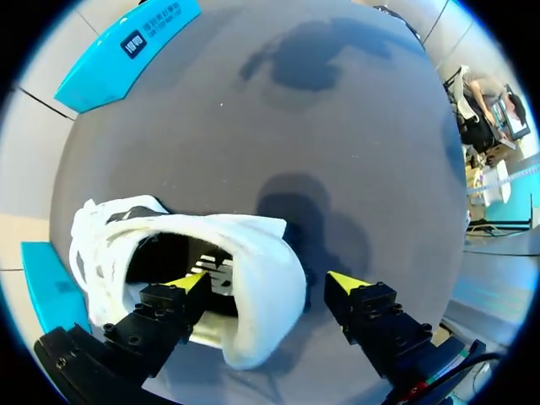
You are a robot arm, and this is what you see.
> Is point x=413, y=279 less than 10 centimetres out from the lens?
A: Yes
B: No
B
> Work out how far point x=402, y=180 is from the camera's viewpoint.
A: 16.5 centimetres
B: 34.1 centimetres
A
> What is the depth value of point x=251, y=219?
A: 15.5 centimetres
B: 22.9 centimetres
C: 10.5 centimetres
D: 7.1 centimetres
A
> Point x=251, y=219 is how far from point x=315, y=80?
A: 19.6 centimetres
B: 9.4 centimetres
A
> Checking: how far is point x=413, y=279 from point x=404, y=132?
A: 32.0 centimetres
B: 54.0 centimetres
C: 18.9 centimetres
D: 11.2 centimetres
C
